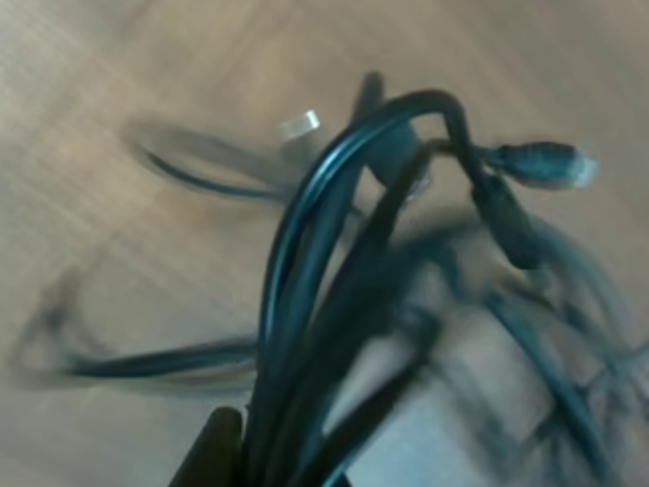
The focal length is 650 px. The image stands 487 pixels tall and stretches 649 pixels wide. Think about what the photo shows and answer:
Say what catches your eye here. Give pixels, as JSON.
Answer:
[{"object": "cables", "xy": [356, 204]}]

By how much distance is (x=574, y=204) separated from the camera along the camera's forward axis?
301 millimetres

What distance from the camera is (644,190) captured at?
0.321m

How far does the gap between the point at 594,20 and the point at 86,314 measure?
0.247 metres

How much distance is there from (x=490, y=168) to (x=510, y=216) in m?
0.024

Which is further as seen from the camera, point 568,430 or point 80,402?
point 568,430

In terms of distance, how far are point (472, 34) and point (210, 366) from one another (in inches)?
6.53

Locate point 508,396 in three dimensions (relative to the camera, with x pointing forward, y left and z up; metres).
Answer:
(0.298, -0.080, -0.067)

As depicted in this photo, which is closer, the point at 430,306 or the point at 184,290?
the point at 184,290

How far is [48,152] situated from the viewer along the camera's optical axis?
0.640 feet

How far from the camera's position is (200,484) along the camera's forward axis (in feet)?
0.229

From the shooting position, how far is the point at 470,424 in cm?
29.0

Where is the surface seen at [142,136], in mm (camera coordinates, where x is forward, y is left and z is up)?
(208, 60, 35)

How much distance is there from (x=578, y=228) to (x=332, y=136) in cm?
13.3

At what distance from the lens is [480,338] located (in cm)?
28.5

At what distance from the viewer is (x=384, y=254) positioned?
0.257 metres

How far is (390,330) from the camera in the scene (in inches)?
10.37

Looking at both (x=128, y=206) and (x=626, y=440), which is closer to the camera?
(x=128, y=206)
